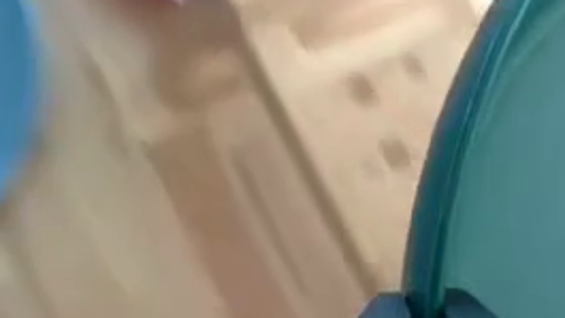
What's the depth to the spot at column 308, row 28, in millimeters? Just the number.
256
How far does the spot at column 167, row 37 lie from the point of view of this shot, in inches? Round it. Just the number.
16
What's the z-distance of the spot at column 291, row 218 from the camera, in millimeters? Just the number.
415
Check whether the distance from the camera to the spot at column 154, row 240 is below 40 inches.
Yes
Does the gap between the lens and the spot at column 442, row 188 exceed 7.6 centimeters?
Yes
